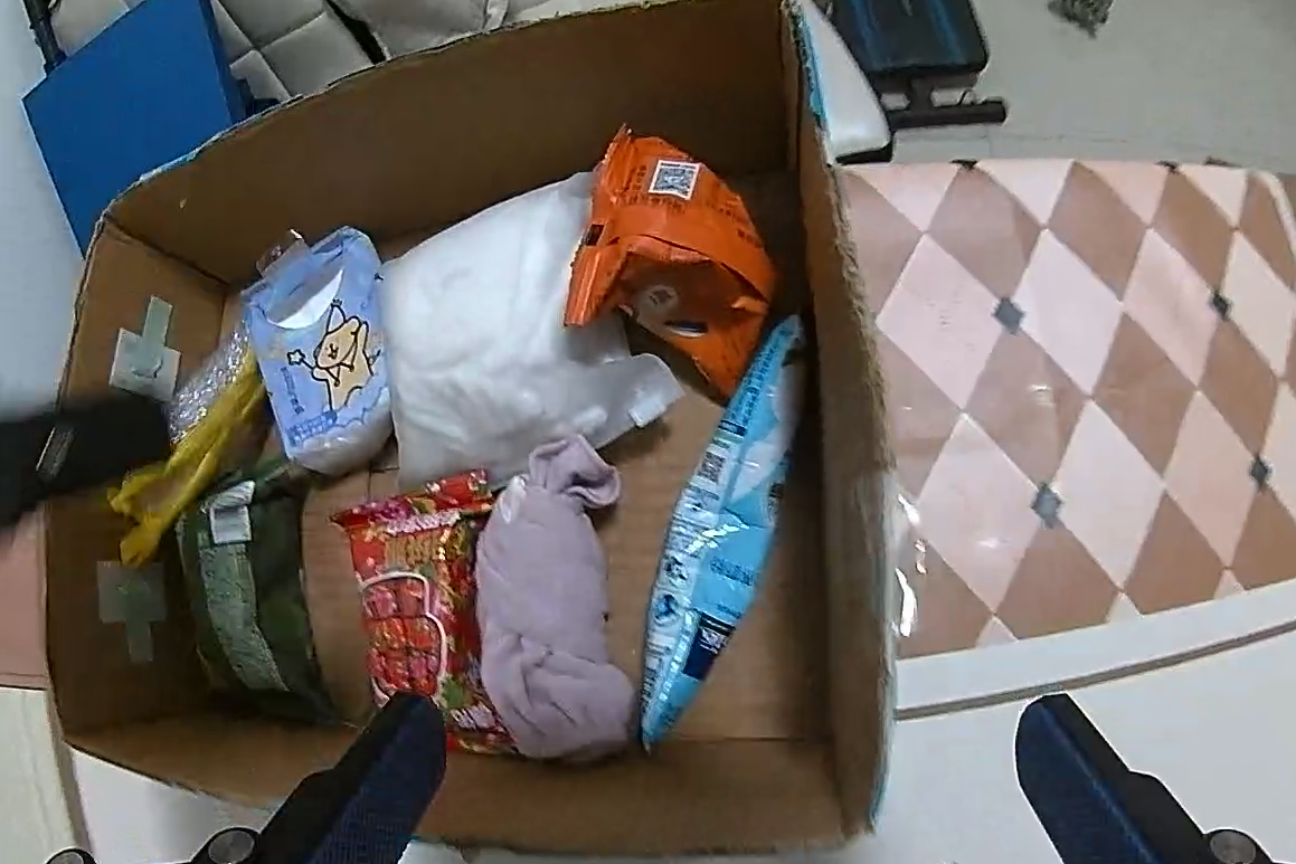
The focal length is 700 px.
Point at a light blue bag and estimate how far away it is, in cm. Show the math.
Pixel: (721, 525)
Endpoints: (650, 746), (794, 316)
Size in pixels = √((794 - 650)² + (746 - 316)²) = 453 px
Physical size ≈ 15.0 cm
Depth = focal length · physical size / size in pixels = 700 · 15.0 / 453 = 23.2 cm
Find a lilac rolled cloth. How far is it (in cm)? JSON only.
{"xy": [548, 604], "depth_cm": 22.3}
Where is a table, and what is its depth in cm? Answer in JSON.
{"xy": [1124, 368], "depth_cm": 25.5}
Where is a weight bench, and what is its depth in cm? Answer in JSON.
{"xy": [902, 1], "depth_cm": 91.0}
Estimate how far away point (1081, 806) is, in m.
0.08
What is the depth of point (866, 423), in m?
0.16
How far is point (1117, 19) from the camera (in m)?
1.00
